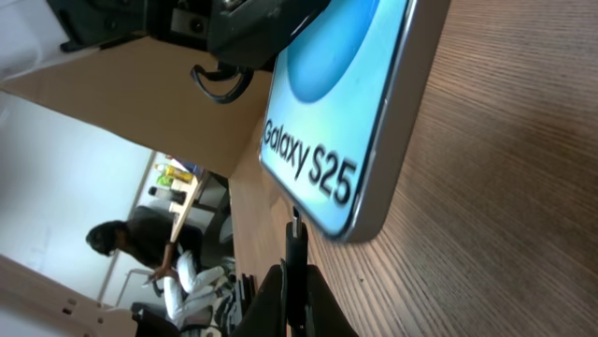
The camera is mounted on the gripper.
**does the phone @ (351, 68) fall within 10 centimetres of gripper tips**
Yes.

